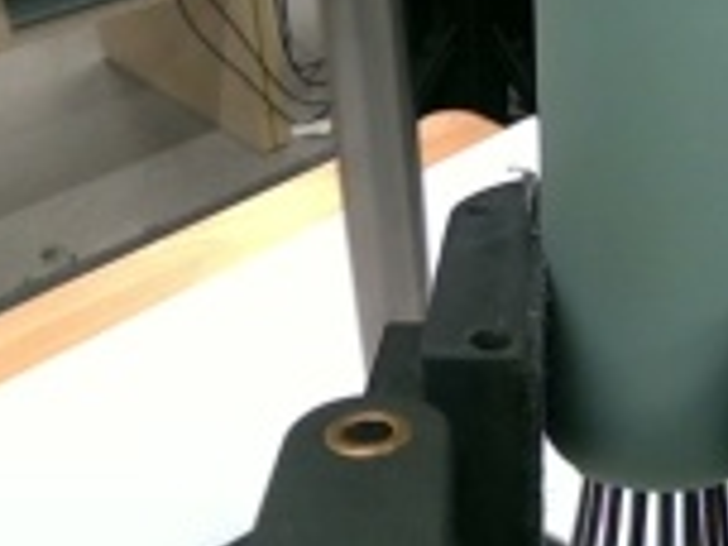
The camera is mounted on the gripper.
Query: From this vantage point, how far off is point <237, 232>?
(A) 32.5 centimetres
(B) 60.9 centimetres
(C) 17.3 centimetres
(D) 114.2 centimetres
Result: B
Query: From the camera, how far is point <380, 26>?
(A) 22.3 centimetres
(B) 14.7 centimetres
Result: A
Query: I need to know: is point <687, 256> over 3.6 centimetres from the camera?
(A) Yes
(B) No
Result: A
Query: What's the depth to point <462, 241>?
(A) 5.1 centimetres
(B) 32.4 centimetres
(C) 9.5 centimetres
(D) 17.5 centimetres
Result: C
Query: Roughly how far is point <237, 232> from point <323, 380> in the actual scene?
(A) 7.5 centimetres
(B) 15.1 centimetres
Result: B
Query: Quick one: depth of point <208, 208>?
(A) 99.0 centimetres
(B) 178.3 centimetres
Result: B
